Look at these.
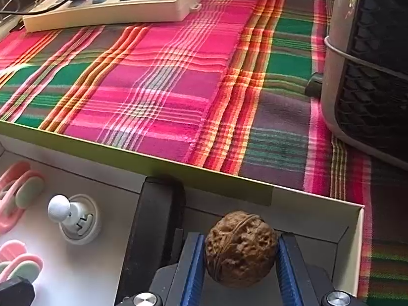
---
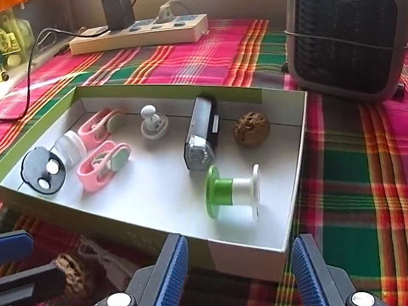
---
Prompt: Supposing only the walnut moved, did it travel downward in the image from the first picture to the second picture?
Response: no

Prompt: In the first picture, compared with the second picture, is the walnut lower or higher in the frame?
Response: lower

